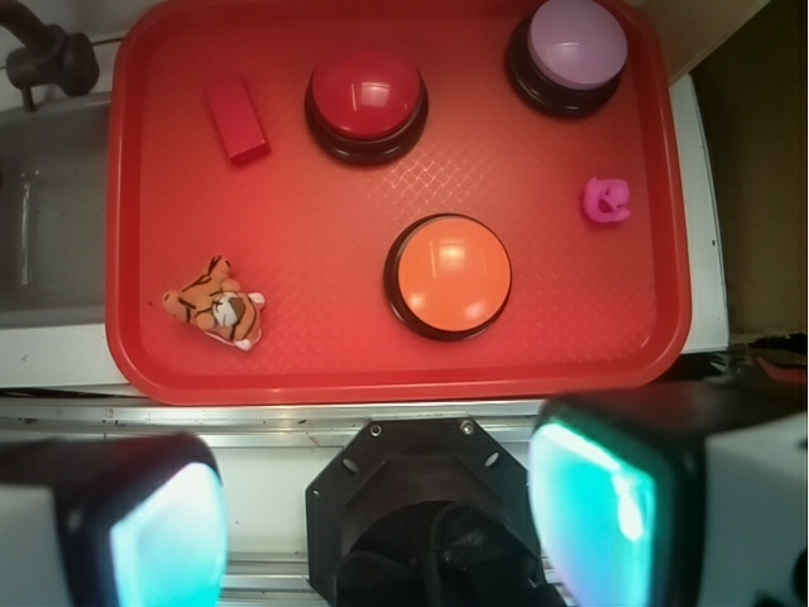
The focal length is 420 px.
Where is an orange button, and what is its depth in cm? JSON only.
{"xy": [450, 273], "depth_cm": 25.0}
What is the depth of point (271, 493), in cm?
27.5
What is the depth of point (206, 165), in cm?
28.6
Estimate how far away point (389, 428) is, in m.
0.26
